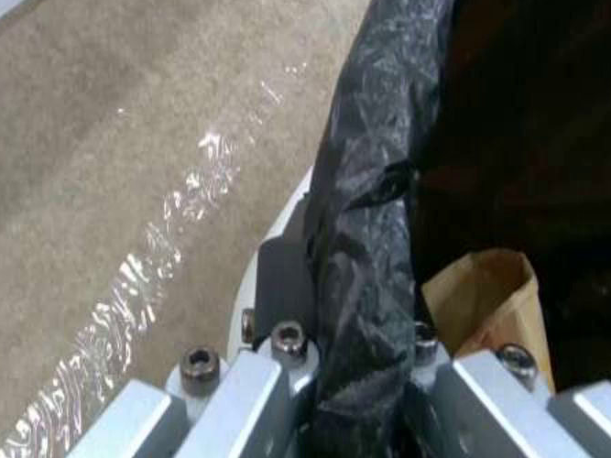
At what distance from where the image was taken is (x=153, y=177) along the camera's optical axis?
44.0 cm

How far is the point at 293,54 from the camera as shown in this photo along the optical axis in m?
0.55

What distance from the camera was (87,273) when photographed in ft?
1.28

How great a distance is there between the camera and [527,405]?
0.250 ft

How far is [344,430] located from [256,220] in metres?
0.37

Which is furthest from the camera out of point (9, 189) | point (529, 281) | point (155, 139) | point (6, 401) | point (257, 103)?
point (257, 103)

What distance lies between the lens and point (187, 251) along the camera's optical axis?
0.42m

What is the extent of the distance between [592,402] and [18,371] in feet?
1.29

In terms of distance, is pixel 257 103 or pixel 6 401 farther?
pixel 257 103

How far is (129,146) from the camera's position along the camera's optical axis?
17.54 inches

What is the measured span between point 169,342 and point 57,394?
0.09 metres

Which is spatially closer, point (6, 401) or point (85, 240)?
point (6, 401)

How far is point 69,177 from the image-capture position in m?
0.42

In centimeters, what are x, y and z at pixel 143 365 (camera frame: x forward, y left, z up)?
(37.5, 13.8, -8.7)

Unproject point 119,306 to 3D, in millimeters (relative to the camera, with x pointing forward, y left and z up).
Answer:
(387, 164, -51)

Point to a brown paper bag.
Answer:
[485, 299]

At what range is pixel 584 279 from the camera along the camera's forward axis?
22.7cm

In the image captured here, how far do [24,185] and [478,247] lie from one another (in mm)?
387
